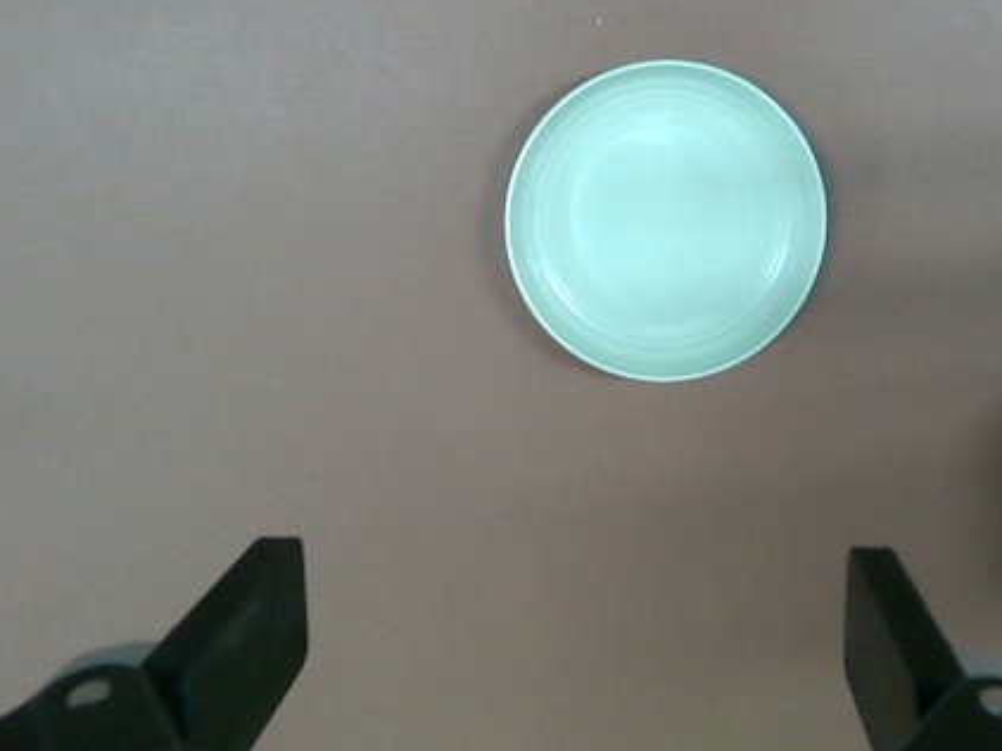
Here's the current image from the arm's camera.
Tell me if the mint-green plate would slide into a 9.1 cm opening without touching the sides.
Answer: no
